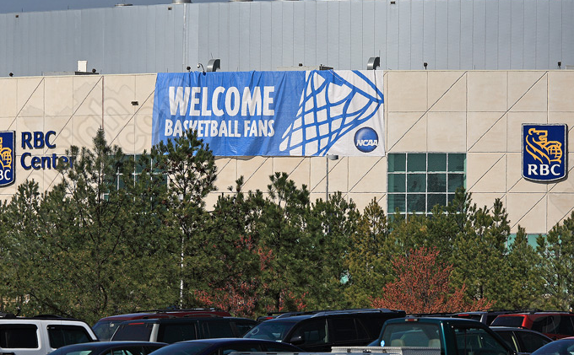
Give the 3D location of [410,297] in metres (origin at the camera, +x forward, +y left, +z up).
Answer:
(56.91, -6.07, -5.88)

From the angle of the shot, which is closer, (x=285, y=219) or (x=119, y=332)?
(x=119, y=332)

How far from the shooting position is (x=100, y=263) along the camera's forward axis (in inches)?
1574

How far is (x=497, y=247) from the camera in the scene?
65526 mm

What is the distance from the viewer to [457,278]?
6008 cm

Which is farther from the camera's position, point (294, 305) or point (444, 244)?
point (444, 244)

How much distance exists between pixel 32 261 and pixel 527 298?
29.1 metres

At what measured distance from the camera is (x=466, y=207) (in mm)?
69453

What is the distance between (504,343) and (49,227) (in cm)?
2847

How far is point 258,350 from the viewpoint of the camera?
61.6ft

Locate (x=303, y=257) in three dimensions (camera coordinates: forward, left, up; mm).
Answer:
(47086, -667, -3249)

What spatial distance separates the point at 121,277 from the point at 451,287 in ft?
82.4

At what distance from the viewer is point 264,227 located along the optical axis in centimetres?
4604

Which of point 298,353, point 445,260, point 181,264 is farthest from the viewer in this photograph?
point 445,260

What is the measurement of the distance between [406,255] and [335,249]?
31.3 feet

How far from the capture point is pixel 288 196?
49.3m

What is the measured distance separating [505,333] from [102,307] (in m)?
17.4

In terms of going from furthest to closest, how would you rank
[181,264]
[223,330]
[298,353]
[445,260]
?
1. [445,260]
2. [181,264]
3. [223,330]
4. [298,353]

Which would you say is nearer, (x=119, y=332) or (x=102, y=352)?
(x=102, y=352)

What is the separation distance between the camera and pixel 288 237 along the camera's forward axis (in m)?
47.0

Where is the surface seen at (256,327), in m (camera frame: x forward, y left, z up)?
(23.44, 0.62, -3.03)

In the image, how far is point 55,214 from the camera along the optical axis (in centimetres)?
4256

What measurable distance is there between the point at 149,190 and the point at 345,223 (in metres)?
23.3
